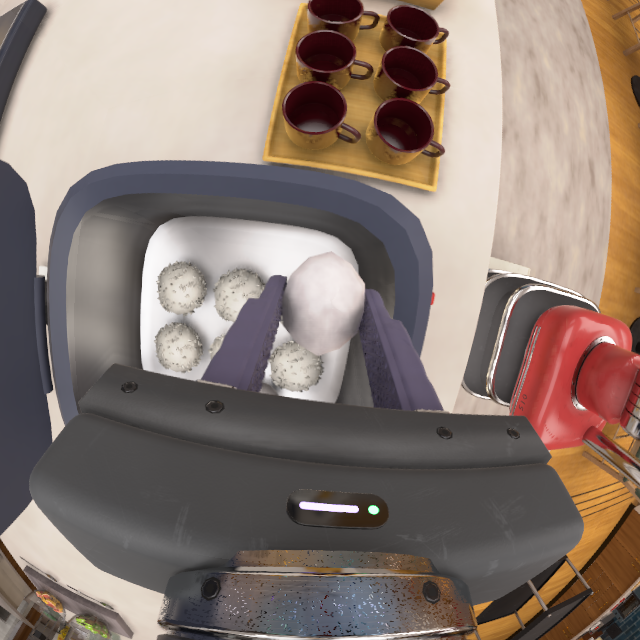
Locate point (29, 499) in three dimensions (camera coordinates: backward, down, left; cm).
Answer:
(-18.4, 18.6, 30.1)

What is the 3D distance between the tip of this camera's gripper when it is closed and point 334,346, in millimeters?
41

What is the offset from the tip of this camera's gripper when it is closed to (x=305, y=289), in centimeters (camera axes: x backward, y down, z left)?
(3.8, -0.2, 1.0)

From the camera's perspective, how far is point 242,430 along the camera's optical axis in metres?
0.065

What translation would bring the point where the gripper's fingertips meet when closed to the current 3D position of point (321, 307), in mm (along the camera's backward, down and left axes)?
(41, 7, 1)

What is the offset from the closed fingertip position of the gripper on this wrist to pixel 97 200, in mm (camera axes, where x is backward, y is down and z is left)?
(-3, -90, 196)

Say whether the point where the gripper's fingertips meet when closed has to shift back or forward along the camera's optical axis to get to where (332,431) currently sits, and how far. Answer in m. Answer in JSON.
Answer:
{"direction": "back", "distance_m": 0.138}

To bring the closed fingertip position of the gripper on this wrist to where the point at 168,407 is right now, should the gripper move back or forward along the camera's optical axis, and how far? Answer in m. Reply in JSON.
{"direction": "back", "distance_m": 0.141}

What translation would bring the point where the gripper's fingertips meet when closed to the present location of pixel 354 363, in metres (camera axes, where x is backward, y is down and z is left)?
(-0.152, 0.065, -0.038)

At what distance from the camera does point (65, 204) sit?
20.2 cm

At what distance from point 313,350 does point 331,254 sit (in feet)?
0.189

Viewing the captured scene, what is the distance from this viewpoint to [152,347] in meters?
0.405

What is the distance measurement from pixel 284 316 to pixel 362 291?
0.158ft

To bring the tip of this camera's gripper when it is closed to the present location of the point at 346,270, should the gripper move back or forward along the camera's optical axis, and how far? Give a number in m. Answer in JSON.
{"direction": "back", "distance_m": 0.030}

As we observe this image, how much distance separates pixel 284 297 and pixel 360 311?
1.75 inches

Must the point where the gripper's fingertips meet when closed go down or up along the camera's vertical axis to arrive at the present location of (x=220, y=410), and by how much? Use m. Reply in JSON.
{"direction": "down", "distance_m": 0.036}

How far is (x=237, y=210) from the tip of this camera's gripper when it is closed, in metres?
0.150

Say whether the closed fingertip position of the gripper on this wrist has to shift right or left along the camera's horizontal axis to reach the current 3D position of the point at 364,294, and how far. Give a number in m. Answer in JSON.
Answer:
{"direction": "right", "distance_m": 0.025}

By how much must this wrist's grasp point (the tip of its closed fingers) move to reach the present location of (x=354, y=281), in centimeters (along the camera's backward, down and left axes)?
(3.0, -0.8, -1.8)

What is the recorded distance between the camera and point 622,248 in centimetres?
127.5
